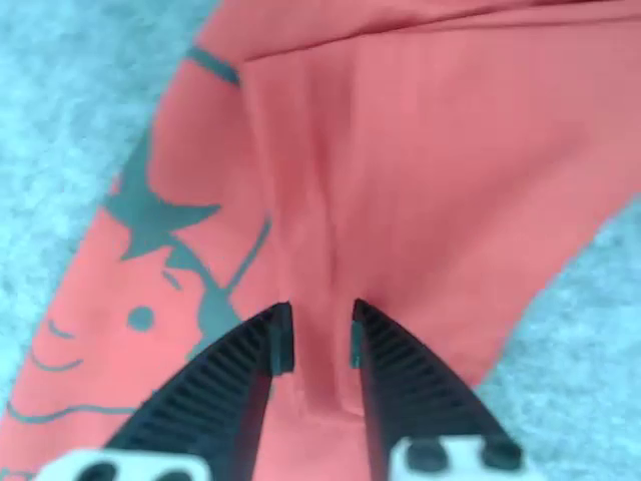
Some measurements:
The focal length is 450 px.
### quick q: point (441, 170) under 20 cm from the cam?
yes

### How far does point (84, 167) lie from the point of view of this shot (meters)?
0.143

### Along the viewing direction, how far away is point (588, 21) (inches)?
4.8

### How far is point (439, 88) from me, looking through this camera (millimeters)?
124

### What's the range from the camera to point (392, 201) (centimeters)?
13.1

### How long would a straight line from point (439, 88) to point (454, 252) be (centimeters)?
4.6

